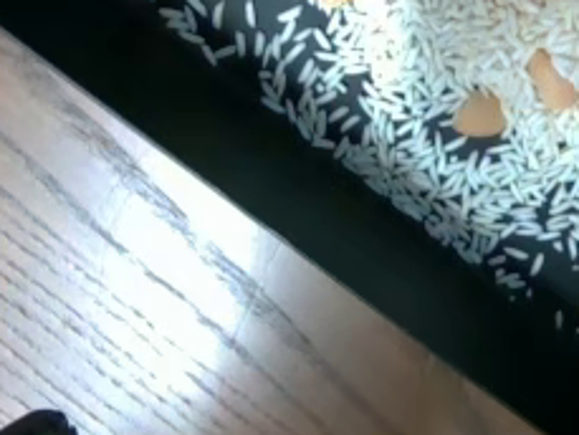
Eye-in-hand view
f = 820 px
Q: Where along the depth axis is the surface at column 426, row 84, counting from the camera? Roughly is fine.
A: The surface at column 426, row 84 sits about 202 mm away.
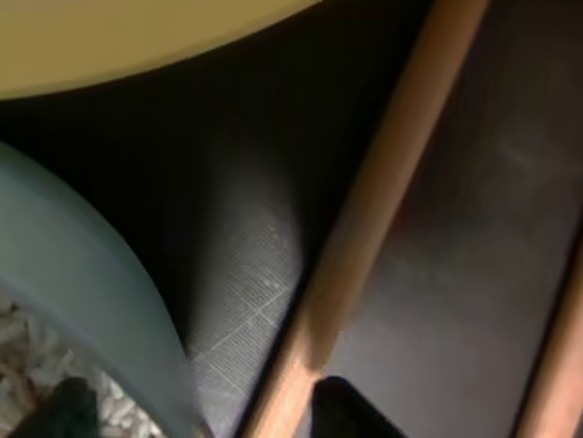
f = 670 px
Q: Where along the depth axis is the surface at column 370, row 1, counting from the camera? Roughly is fine.
A: The surface at column 370, row 1 sits about 89 mm away.
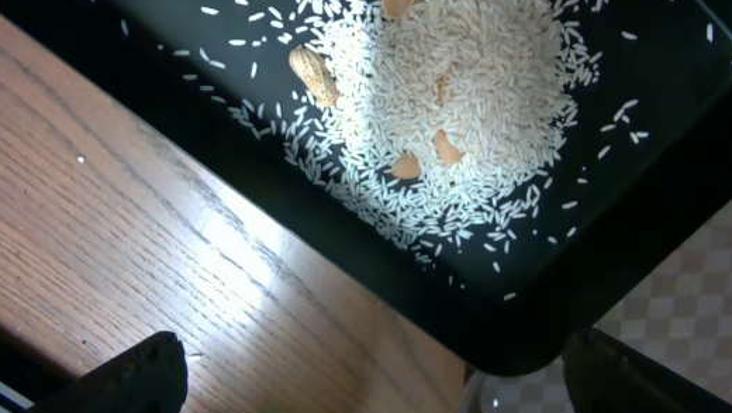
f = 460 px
Q: Where along the depth axis is the surface at column 52, row 124, counting from the camera? Roughly is fine.
A: The surface at column 52, row 124 sits about 210 mm away.
